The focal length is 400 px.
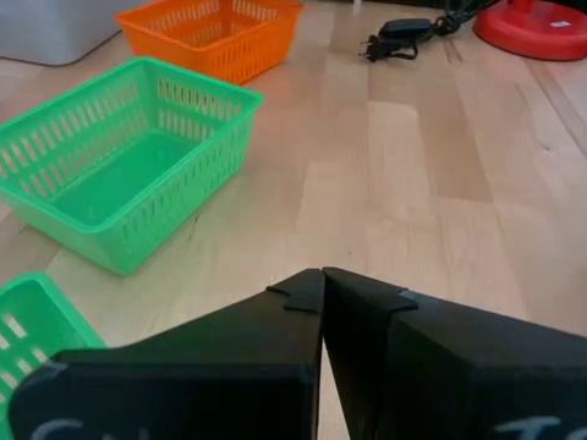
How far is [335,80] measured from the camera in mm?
424

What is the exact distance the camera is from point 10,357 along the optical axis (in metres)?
0.160

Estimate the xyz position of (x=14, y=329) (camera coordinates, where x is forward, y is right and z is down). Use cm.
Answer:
(15.8, -11.6, 4.5)

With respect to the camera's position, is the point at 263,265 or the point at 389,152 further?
the point at 389,152

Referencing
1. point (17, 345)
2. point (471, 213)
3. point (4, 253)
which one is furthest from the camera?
point (471, 213)

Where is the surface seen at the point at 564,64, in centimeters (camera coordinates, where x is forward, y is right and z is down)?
(48.0, 32.4, -18.6)

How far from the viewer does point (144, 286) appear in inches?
8.60

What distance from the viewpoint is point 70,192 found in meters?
0.269

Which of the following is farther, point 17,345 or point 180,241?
point 180,241

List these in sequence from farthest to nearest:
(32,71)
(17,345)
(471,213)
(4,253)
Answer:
(32,71)
(471,213)
(4,253)
(17,345)

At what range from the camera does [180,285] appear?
22.1cm

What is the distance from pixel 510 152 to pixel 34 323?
0.365 m

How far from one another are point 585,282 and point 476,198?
88 mm

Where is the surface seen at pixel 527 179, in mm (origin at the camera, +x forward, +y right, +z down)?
(323, 189, -33)

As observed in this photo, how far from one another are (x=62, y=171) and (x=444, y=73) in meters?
0.395

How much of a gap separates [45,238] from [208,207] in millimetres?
101

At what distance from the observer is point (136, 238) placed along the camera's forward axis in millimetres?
214

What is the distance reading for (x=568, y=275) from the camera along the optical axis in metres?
0.253

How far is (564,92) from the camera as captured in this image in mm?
428

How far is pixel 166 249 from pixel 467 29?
0.518 metres

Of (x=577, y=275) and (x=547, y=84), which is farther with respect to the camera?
(x=547, y=84)

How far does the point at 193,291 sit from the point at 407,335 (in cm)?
17.9

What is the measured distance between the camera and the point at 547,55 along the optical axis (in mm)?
461
